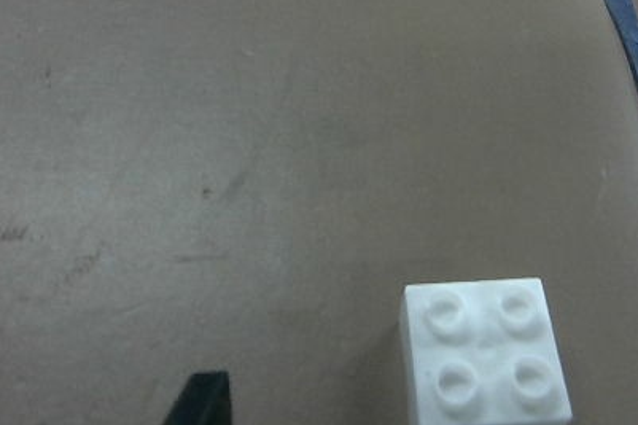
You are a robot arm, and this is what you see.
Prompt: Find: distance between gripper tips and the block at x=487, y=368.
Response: 0.5 inches.

